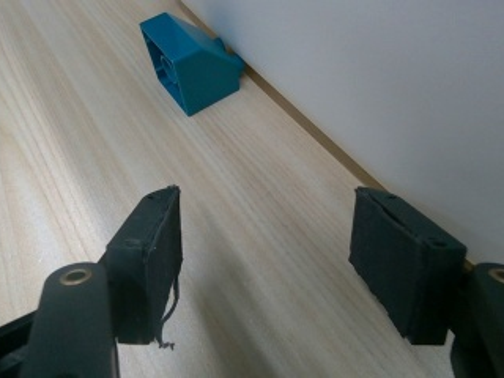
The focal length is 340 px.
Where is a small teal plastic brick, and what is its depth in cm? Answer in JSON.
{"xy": [197, 70], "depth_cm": 14.3}
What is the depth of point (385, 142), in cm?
10.9
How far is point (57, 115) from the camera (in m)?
0.165
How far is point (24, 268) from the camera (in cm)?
12.7
